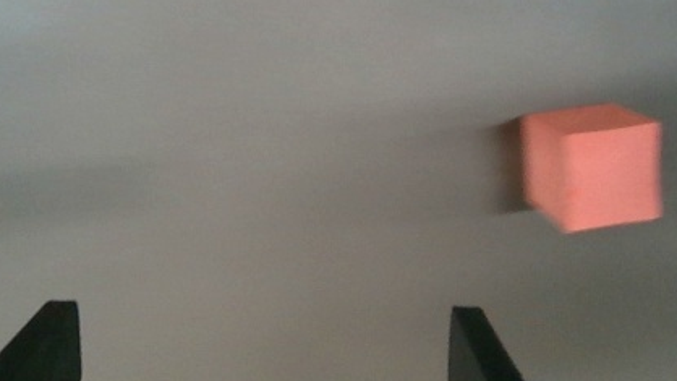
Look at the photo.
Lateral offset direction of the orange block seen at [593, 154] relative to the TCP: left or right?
Right.
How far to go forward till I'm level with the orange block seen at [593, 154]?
About 20.1 centimeters.
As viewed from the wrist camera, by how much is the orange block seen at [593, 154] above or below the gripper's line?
1.5 centimeters up.
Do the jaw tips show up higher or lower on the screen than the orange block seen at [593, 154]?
Lower.
